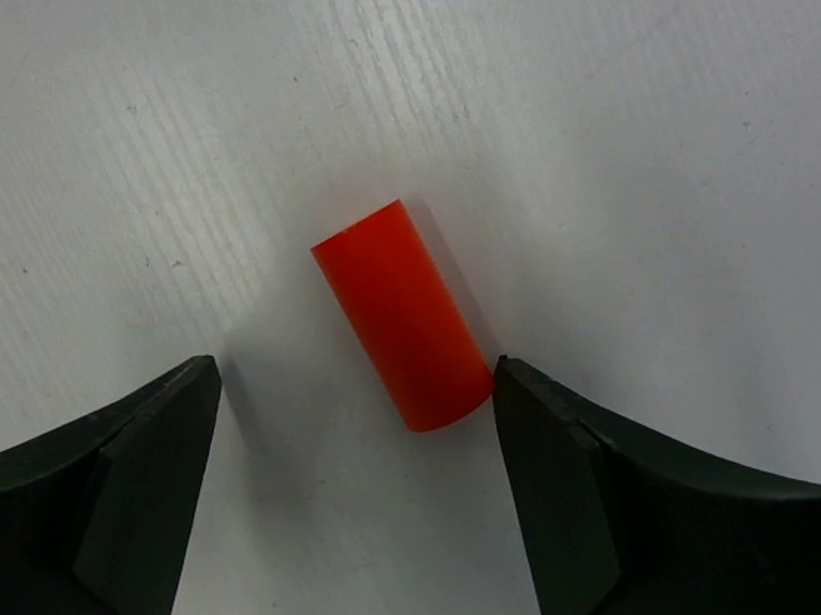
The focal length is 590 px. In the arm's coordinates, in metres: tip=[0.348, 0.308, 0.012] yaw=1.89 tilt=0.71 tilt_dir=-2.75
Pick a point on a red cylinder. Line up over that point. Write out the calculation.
Red cylinder: at (381, 274)
Going straight down, the gripper lands at: (353, 365)
Error right in the image: about 0.008 m
Error up in the image: about 0.027 m
Image right, in the arm's axes = (cos(yaw), sin(yaw)) = (cos(1.89), sin(1.89)) = (-0.314, 0.949)
Image up, in the arm's axes = (-sin(yaw), cos(yaw)) = (-0.949, -0.314)
Move = error right * image right + error up * image up = 0.008 * (-0.314, 0.949) + 0.027 * (-0.949, -0.314) = (-0.028, -0.001) m
Target = tip + move = (0.348, 0.308) + (-0.028, -0.001) = (0.320, 0.307) m
Length of the move = sqrt((-0.028)^2 + (-0.001)^2) = 0.028 m
Lined up before the move (within 0.02 m)? 0.028 >= 0.02, so no
